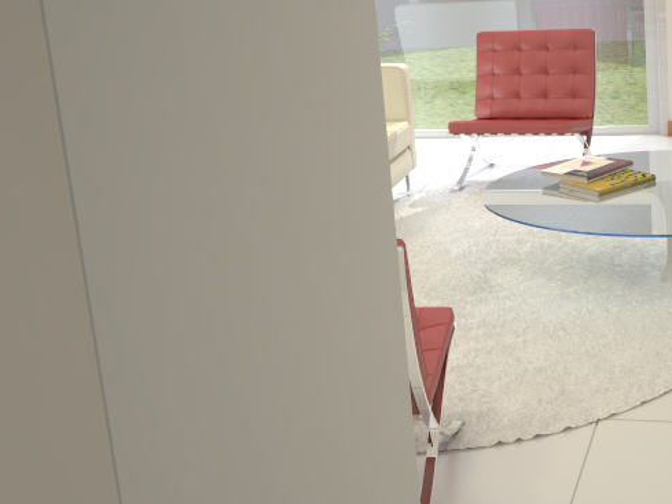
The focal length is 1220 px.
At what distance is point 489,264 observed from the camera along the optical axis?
5.44m

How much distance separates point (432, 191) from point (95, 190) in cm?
575

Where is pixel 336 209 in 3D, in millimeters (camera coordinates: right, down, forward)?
(1, -56, 1598)

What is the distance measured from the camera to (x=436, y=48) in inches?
313

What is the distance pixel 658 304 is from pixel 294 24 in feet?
11.7

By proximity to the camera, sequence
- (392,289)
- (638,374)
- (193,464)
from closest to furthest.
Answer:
(193,464) → (392,289) → (638,374)

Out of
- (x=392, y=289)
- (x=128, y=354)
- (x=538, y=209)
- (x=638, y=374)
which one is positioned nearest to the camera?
(x=128, y=354)

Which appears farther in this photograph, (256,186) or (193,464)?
(256,186)

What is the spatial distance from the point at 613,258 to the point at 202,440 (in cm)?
428

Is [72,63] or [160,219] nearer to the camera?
[72,63]

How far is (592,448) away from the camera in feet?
12.1

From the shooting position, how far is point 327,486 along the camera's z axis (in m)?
1.58

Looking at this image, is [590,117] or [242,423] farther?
[590,117]

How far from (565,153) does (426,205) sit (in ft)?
4.28

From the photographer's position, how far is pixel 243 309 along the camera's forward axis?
134cm

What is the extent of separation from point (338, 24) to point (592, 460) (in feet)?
7.65

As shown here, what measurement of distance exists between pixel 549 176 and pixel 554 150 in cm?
240

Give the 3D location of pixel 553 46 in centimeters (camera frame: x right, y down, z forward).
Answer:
(123, -117, 676)

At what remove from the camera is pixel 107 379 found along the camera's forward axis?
1.09m

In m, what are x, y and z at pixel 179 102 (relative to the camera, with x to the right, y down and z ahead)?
(-0.15, -0.15, 1.20)

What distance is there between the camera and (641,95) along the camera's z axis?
7.57 metres

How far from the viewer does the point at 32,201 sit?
1044 millimetres

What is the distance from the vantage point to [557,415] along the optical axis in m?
3.90
